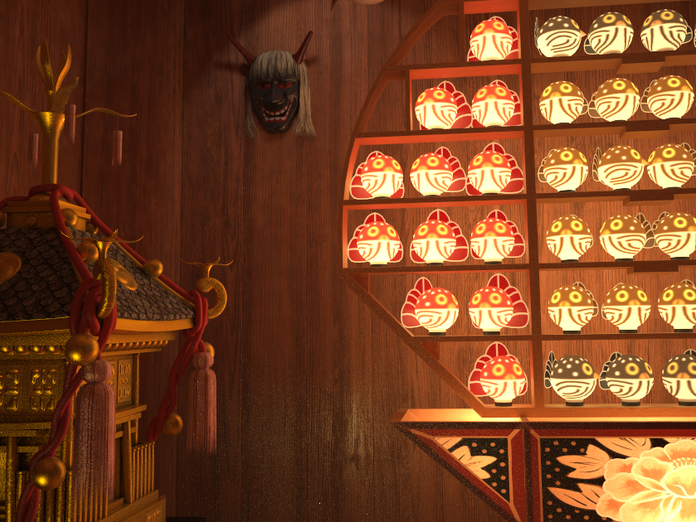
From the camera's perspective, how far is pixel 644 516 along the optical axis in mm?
2025

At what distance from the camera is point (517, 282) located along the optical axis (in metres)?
2.87

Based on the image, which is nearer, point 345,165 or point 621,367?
point 621,367

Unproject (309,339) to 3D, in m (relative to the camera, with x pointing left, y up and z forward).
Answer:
(0.15, -0.32, 2.98)

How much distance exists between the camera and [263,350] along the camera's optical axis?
3.01m

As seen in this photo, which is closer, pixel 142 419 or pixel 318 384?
pixel 142 419

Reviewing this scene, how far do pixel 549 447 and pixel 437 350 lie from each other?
1.48 feet

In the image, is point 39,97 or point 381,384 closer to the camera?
point 39,97

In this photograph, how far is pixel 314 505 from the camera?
2921 millimetres

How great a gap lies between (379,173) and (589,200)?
68cm

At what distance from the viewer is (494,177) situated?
2.29 m

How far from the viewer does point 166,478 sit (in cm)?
291

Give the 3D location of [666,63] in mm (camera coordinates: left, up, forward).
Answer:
(-1028, 639, 2307)

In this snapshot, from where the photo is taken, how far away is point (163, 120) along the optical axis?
2.94m

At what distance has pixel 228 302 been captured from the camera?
3046mm

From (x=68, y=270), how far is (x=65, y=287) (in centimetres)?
5

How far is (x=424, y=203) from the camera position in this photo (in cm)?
234

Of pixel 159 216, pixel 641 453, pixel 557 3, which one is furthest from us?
pixel 159 216

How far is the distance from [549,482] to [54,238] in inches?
57.7

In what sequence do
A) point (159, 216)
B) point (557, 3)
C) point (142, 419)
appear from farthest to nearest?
1. point (159, 216)
2. point (142, 419)
3. point (557, 3)

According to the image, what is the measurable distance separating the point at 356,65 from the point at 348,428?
1.49 m

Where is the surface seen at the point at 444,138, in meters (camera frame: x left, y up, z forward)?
(-0.32, 0.40, 2.39)

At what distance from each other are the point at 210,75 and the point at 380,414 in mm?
1590
